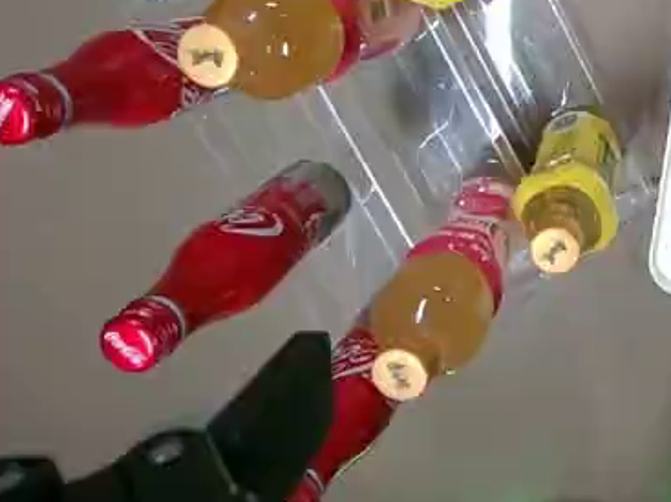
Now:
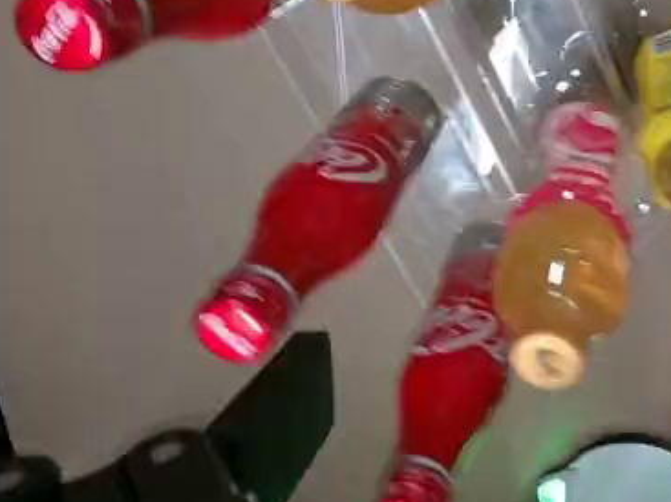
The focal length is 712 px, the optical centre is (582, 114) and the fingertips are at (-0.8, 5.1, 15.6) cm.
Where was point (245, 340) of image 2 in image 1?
[141, 353]
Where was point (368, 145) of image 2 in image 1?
[270, 209]
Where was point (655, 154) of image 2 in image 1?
[522, 210]
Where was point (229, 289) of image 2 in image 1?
[131, 312]
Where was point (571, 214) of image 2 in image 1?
[444, 261]
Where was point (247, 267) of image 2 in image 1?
[151, 297]
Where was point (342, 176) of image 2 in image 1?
[239, 230]
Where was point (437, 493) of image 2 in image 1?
[312, 498]
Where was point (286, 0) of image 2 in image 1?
[200, 97]
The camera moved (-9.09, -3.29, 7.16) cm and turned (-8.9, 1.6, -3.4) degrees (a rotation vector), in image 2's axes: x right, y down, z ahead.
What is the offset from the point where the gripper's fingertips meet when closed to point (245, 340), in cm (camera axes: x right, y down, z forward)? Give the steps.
In image 1: (141, 353)
Lens distortion: small
Without the rotation = (141, 353) rotated by (8.9, -1.6, 3.4) degrees = (120, 212)
Disparity in y = 212 - 340 = -128 px
Pixels from centre = 212 - 114 = 98 px
Depth = (focal length * move down - pixels from centre * move ahead) / disparity = (712 * (-3.29) - 98 * 7.16) / (-128) = (-2342.48 - 701.68) / (-128) = -3044.16 / (-128) = 23.8 cm
Right of the camera: about -11.4 cm
Down from the camera: about 7.7 cm
Offset = (right, down, depth) - fingertips = (-11.4, 7.7, 23.8) - (-0.8, 5.1, 15.6) = (-10.6, 2.6, 8.2) cm
Between the fingers? no
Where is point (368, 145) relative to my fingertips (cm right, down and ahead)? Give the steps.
In image 1: (270, 209)
Lens distortion: small
Without the rotation = (270, 209) rotated by (8.9, -1.6, 3.4) degrees = (246, 79)
Disparity in x = 246 - 368 = -122 px
Pixels from centre = 246 - 582 = -336 px
Depth = (focal length * move right - pixels from centre * move ahead) / disparity = (712 * (-9.09) - (-336) * 7.16) / (-122) = (-6472.08 - (-2405.76)) / (-122) = -4066.32 / (-122) = 33.3 cm
Right of the camera = (x - centre x) * depth / focal length = (368 - 582) * 33.3 / 712 = -10.0 cm
Down from the camera = (y - centre y) * depth / focal length = (145 - 114) * 33.3 / 712 = 1.4 cm
Offset = (right, down, depth) - fingertips = (-10.0, 1.4, 33.3) - (-0.8, 5.1, 15.6) = (-9.2, -3.7, 17.7) cm
Between the fingers? no
